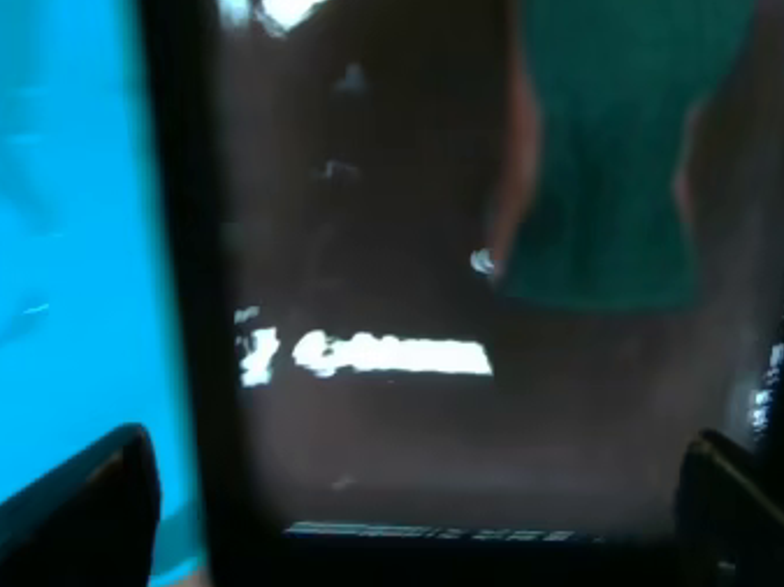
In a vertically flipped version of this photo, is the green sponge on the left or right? right
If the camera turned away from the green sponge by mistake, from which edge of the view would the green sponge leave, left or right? right
